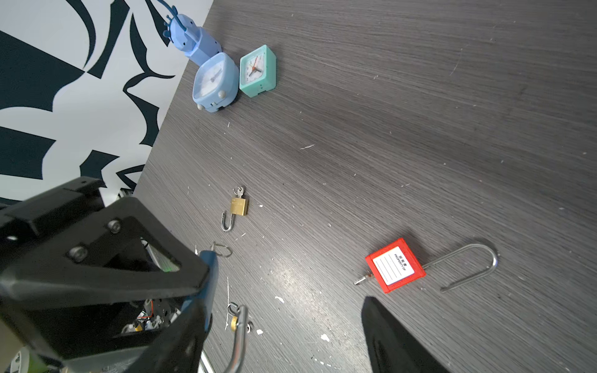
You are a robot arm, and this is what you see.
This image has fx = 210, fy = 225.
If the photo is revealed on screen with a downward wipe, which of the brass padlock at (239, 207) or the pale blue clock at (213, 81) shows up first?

The pale blue clock

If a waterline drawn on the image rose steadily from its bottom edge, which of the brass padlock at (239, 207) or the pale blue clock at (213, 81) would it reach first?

The brass padlock

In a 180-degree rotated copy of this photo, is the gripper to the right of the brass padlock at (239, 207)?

No

